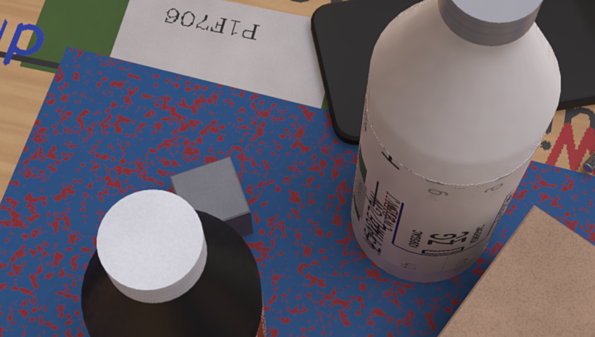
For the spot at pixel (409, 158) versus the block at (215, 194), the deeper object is the block at (215, 194).
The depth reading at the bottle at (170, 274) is 11.0 inches.
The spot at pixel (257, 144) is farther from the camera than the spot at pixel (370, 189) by 3.3 inches.
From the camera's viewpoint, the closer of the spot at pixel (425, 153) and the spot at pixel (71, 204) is the spot at pixel (425, 153).
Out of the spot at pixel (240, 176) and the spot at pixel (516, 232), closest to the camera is the spot at pixel (516, 232).
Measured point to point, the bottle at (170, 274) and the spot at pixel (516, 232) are 6.5 inches apart.
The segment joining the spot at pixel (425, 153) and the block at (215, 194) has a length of 5.2 inches.
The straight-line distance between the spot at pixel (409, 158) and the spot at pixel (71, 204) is 7.5 inches.
